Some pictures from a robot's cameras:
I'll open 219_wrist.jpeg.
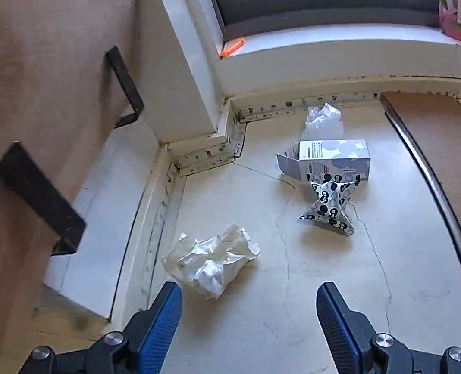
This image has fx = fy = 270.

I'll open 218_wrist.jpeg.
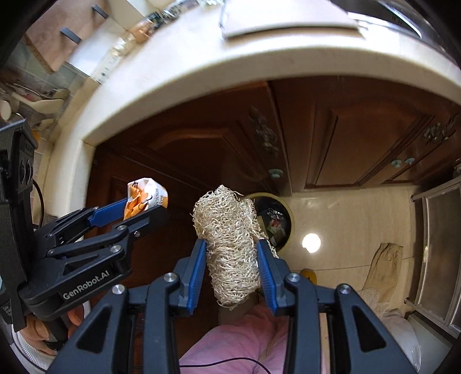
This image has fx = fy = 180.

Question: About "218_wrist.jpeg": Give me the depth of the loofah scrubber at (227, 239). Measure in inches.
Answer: Approx. 4.6 inches

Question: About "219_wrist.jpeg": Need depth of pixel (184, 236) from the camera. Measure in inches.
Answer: Approx. 10.3 inches

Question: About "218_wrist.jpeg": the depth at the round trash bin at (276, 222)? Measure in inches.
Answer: Approx. 31.1 inches

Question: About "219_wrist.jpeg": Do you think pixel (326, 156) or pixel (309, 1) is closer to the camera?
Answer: Pixel (326, 156)

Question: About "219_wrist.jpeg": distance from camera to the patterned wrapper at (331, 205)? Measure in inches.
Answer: Approx. 10.0 inches

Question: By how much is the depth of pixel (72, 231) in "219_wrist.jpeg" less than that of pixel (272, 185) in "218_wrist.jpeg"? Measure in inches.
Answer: 17.9 inches

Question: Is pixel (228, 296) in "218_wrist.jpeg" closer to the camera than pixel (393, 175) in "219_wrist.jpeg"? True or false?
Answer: True

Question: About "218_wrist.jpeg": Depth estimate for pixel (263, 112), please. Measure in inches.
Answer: Approx. 8.3 inches

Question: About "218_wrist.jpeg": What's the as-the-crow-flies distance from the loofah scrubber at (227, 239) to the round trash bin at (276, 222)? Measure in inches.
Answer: Approx. 28.0 inches

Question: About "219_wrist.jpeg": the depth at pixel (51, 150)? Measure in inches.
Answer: Approx. 5.7 inches

